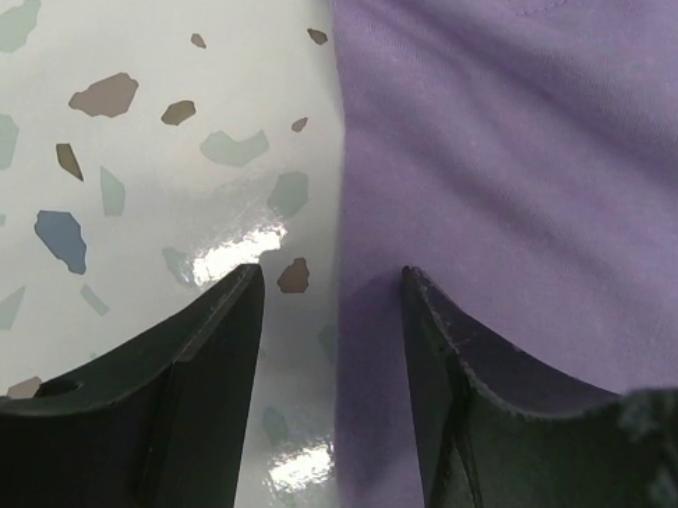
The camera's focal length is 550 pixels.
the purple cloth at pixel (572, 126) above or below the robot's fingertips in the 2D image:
above
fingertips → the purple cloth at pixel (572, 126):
0.078 metres
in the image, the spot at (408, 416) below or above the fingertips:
below
